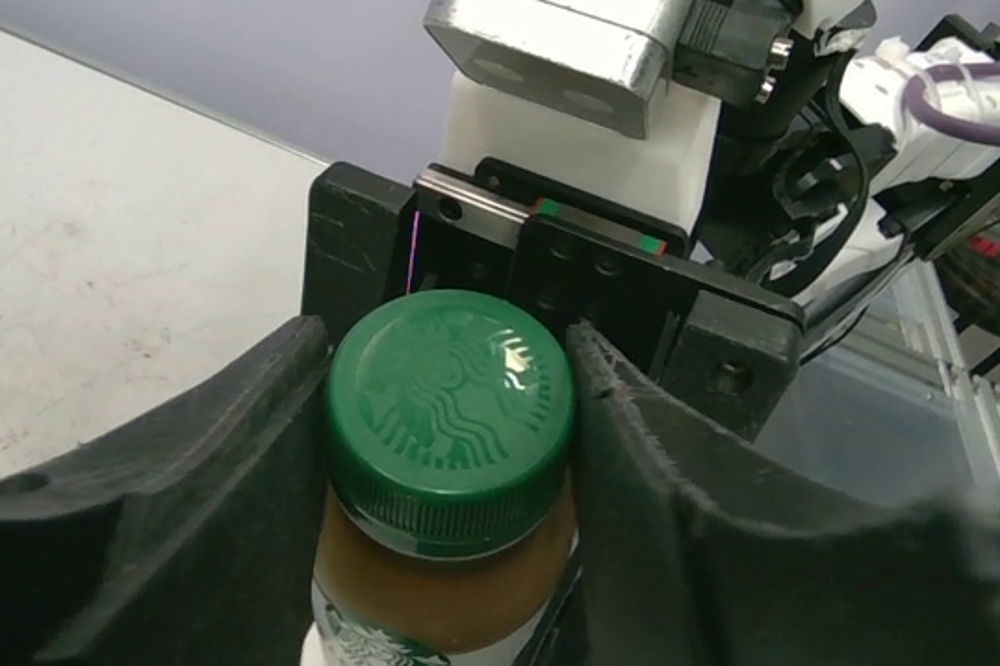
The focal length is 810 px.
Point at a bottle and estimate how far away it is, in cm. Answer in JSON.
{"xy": [446, 540], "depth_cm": 11.7}
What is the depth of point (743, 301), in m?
0.160
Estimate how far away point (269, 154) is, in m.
0.751
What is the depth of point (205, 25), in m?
0.750
